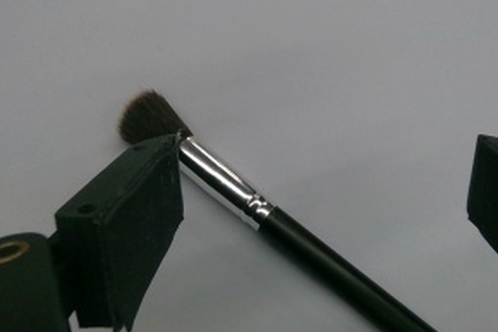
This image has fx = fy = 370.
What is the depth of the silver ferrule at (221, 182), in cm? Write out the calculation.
Real size: about 1.3 cm
Edges: (211, 195), (232, 170)
Size in pixels = sqrt((232 - 211)^2 + (195 - 170)^2) = 33 px
Distance from the camera = focal length * real size / size in pixels = 370 * 1.3 / 33 = 14.6 cm
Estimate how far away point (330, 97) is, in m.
0.19
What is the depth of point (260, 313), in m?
0.13
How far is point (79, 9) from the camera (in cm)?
20.7
